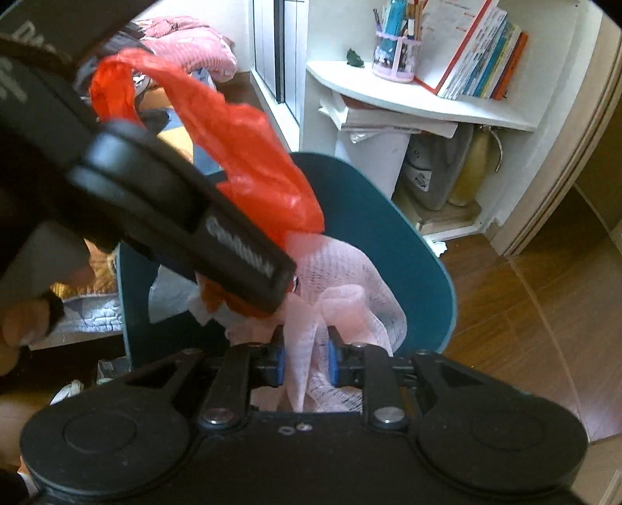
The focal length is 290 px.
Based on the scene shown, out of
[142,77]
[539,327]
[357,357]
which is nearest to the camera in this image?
[357,357]

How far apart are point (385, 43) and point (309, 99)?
24.1cm

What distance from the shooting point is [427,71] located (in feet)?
1.52

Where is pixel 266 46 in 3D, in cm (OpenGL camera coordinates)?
(-17.1, 94.3, -97.6)

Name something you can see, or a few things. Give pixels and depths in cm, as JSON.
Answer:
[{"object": "wooden floor", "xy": [525, 311], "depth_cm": 66.1}, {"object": "dark teal bin", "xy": [389, 218], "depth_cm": 23.4}]

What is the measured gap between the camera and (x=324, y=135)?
69.3 centimetres

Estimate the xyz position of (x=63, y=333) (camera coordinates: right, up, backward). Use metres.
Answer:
(-0.418, -0.119, -0.358)

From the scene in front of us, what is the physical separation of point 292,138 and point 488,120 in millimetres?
635

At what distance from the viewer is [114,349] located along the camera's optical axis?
568 mm

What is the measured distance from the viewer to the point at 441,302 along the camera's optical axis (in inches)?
7.35

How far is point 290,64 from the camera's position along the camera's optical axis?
0.83 m

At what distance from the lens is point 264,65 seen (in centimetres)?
111.2

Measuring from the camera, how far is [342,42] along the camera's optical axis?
1.630ft

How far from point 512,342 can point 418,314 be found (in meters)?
0.63

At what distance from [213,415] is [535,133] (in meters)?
0.84

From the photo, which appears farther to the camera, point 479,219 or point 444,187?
point 479,219

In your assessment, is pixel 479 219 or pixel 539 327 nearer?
pixel 539 327

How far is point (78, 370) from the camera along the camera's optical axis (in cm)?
52.3
